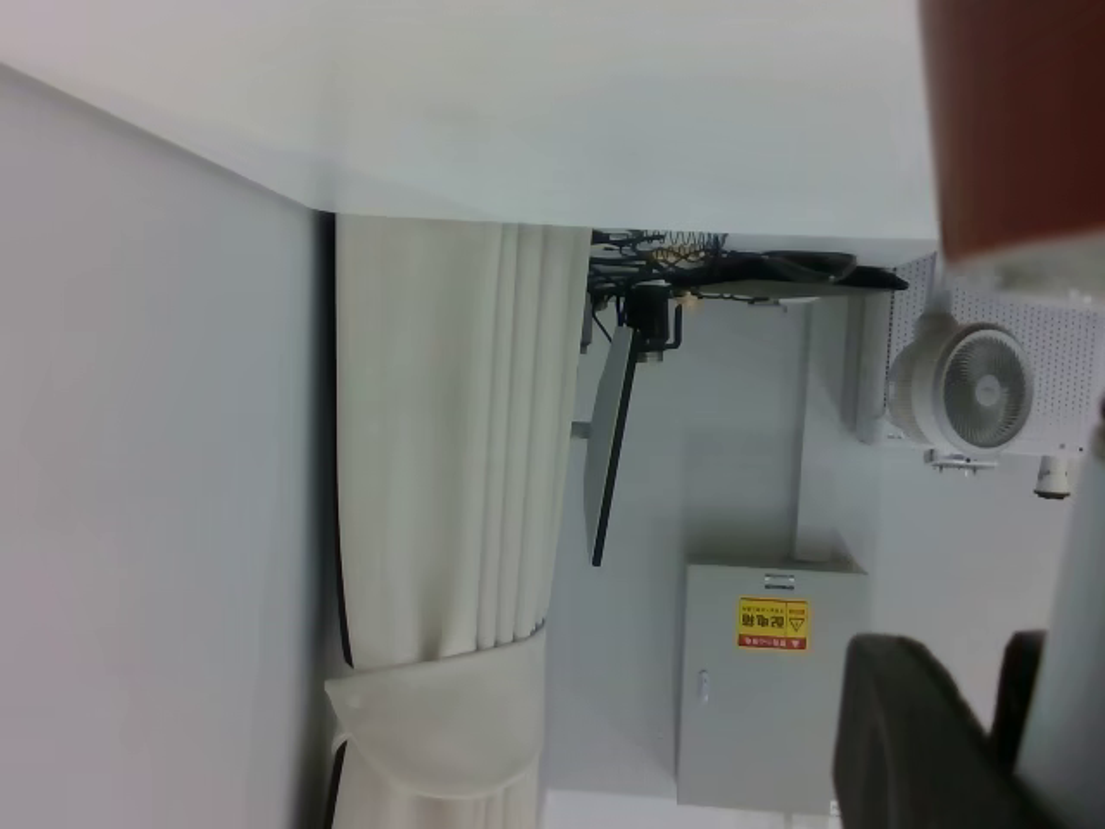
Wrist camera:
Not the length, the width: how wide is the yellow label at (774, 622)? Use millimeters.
Just about 219 millimeters.
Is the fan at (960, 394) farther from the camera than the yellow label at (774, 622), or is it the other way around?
The more distant is the yellow label.
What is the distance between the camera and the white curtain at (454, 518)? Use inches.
The camera is 29.0 inches from the white curtain at (454, 518).
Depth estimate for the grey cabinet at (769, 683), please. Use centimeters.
About 328.0 centimeters.
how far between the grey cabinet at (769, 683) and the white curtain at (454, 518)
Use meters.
2.756 meters
